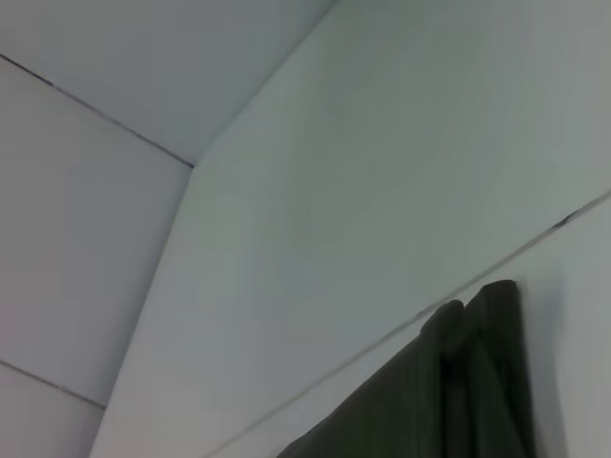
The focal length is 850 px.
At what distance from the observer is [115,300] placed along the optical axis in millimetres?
1121

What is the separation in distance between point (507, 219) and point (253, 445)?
0.262 m

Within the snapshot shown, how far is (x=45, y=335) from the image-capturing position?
3.448 feet

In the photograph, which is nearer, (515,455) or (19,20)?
(515,455)

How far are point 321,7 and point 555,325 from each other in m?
0.735

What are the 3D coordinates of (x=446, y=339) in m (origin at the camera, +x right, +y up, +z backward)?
(0.073, -0.057, -0.444)

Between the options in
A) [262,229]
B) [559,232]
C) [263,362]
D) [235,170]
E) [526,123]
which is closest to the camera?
[559,232]

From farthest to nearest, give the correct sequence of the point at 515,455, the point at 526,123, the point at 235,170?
the point at 235,170 > the point at 526,123 > the point at 515,455

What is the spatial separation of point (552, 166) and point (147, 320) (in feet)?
2.307

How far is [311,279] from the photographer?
26.94 inches

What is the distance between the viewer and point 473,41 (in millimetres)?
641

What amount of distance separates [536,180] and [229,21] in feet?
2.253

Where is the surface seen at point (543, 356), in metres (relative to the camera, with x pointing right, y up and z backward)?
(0.109, -0.059, -0.393)

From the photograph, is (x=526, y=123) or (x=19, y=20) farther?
(x=19, y=20)

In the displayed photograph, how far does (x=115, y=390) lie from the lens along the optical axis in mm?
1041

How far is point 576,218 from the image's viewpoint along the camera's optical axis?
1.385 feet

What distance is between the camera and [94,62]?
1133mm

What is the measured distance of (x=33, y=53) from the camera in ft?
3.678

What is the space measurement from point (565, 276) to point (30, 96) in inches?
35.43

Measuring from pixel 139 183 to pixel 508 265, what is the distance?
830 mm

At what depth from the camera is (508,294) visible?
434 millimetres

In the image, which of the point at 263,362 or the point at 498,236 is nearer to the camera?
the point at 498,236

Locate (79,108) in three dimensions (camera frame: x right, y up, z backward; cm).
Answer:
(-30.7, 16.6, -118.0)
